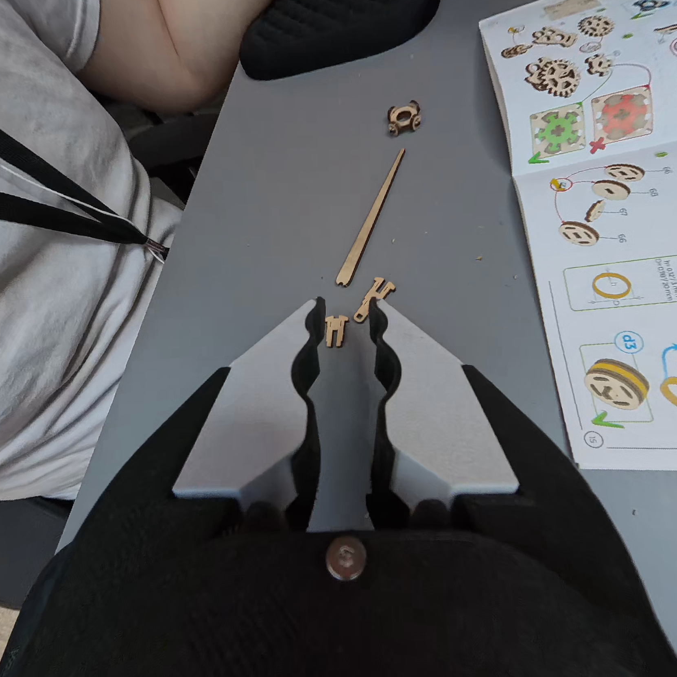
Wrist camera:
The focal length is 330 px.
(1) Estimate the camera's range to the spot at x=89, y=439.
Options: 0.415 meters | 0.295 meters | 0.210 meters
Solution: 0.295 meters
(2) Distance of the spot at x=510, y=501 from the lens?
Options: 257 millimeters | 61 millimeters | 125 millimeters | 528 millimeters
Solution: 61 millimeters
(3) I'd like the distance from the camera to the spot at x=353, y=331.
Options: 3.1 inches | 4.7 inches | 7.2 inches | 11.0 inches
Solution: 7.2 inches
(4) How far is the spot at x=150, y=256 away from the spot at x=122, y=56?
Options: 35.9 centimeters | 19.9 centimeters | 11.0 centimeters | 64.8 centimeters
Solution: 19.9 centimeters
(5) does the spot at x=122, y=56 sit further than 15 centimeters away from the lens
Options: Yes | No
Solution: Yes
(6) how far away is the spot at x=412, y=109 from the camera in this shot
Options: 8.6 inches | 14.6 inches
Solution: 8.6 inches
